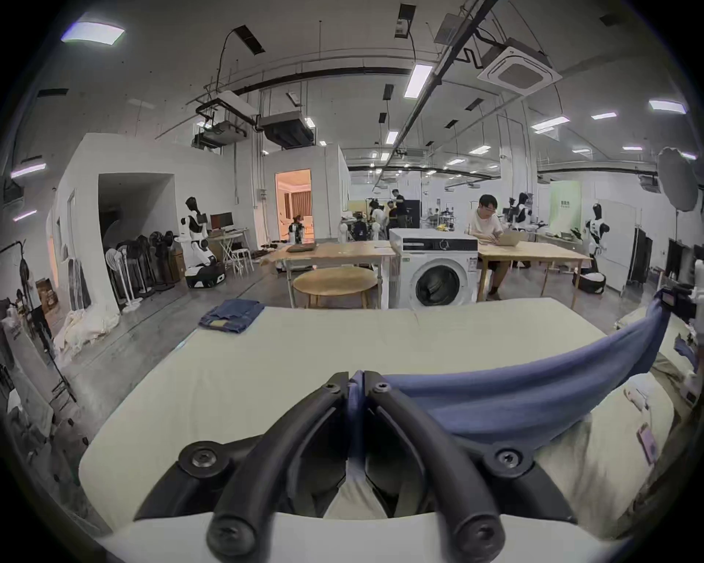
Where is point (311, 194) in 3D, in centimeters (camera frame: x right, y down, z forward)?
(-122.3, -260.7, 577.5)

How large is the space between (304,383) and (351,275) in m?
1.455

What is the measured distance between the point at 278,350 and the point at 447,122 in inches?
403.77

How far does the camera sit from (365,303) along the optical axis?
169.4cm

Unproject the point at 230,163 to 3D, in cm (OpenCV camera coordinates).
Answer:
(-346.8, -337.9, 466.8)

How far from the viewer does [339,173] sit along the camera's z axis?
562.0 centimetres

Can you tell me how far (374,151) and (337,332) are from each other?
864.4 cm

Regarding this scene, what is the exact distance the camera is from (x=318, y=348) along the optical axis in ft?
2.285

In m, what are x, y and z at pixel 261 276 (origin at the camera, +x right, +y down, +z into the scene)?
(-1.683, -0.112, 3.628)

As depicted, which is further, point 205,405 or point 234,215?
point 234,215

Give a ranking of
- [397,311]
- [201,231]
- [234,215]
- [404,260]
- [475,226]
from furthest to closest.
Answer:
1. [234,215]
2. [201,231]
3. [475,226]
4. [404,260]
5. [397,311]

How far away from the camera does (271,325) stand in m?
0.841

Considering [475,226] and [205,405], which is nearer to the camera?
[205,405]

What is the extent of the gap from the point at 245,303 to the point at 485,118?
831.6 cm

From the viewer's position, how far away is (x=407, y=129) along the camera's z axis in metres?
5.170

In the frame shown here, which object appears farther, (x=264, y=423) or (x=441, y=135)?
(x=441, y=135)

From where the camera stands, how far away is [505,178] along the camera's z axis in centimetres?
486.2

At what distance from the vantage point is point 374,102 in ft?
18.204

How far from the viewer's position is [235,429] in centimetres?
35.8

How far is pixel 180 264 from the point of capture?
3.447 meters

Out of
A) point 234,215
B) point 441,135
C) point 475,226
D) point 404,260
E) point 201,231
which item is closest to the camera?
point 404,260

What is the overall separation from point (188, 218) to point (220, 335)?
3009 millimetres

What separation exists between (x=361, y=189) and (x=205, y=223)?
20.019 feet
